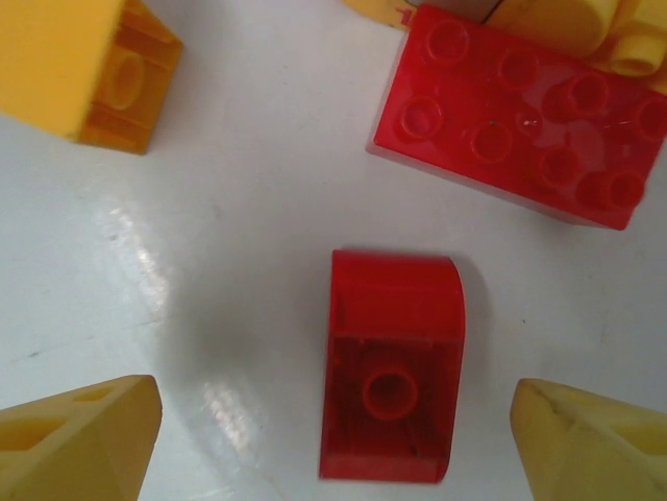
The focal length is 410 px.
**Based on the wrist camera, what up or down move of the end effector aligns it with the red lego located at (396, 346)? Report lengths in inches.**
up: 0.3

**quick check: the red lego located at (396, 346) left or right of the tool tip**
right

**Along the approach direction, how far must the gripper still advance to reach the red lego located at (396, 346)? Report lengths in inches. Digits only.**
0.3

